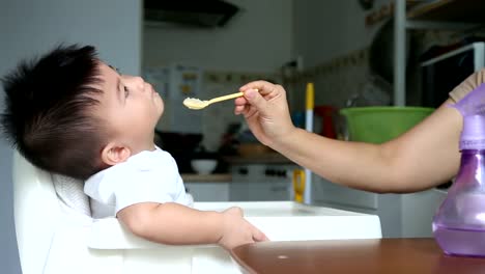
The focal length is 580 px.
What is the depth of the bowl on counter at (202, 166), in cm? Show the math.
Edges: (190, 164), (217, 164)
Physical size parallel to the image plane ≈ 14.8 cm
Apparent size = 217 - 190 = 27 px
Depth = focal length · physical size / apparent size = 580 · 14.8 / 27 = 317.9 cm
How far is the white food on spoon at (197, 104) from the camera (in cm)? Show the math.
Edges: (183, 101), (209, 105)
Physical size parallel to the image plane ≈ 3.8 cm
Apparent size = √((209 - 183)² + (105 - 101)²) = 26 px
Depth = focal length · physical size / apparent size = 580 · 3.8 / 26 = 84.8 cm
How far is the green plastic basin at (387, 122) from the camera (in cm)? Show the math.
Edges: (339, 111), (433, 111)
Physical size parallel to the image plane ≈ 28.2 cm
Apparent size = 433 - 339 = 94 px
Depth = focal length · physical size / apparent size = 580 · 28.2 / 94 = 174.0 cm
